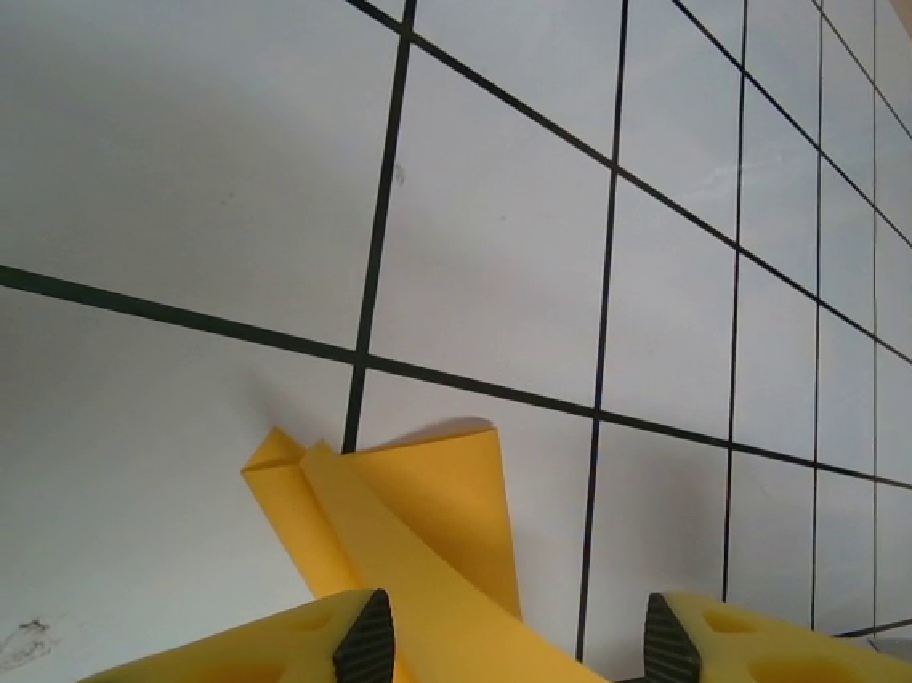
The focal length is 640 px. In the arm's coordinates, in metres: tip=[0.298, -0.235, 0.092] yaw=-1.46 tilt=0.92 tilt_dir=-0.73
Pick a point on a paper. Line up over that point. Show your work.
Paper: pixel (422, 569)
Going straight down, the gripper lands at: (276, 555)
Error right in the picture ≈ 0.038 m
Error up in the picture ≈ -0.007 m
Picture right, in the arm's axes = (cos(yaw), sin(yaw)) = (cos(-1.46), sin(-1.46)) = (0.111, -0.994)
Picture up, in the arm's axes = (-sin(yaw), cos(yaw)) = (0.994, 0.111)
Move = error right × picture right + error up × picture up = 0.038 × (0.111, -0.994) + (-0.007) × (0.994, 0.111) = (-0.003, -0.039) m
Target = tip + move = (0.298, -0.235) + (-0.003, -0.039) = (0.295, -0.274) m
Length of the move = √((-0.003)² + (-0.039)²) = 0.039 m
Lined up before moving (within 0.02 m)? 0.039 ≥ 0.02, so no
